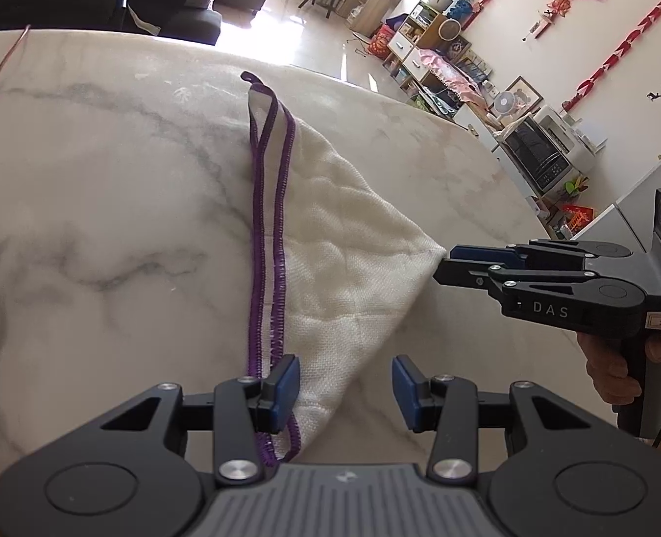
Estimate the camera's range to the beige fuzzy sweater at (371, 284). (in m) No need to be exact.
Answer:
No beige fuzzy sweater in view, so I can't say.
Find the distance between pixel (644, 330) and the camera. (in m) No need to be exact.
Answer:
About 0.16 metres.
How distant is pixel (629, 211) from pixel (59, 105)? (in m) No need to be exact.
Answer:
About 1.84 metres.
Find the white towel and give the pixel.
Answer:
(341, 237)
